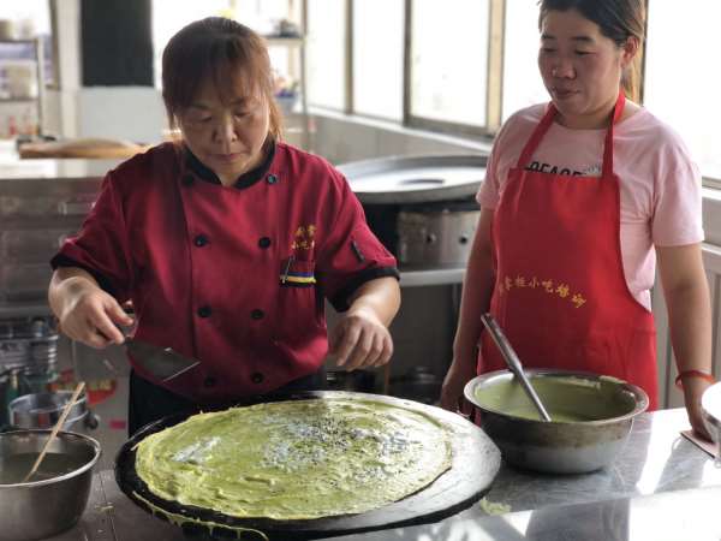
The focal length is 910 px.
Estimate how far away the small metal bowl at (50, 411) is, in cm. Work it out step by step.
Edges: (7, 416), (99, 417)
Physical size: about 27.2 cm
Size in pixels = sqrt((99 - 7)^2 + (417 - 416)^2) = 92 px
Depth = focal length * physical size / size in pixels = 910 * 27.2 / 92 = 269.0 cm
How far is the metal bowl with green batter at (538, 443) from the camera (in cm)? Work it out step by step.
Edges: (465, 398), (648, 399)
Physical size: about 26.7 cm
Size in pixels = sqrt((648 - 465)^2 + (399 - 398)^2) = 183 px
Depth = focal length * physical size / size in pixels = 910 * 26.7 / 183 = 132.8 cm
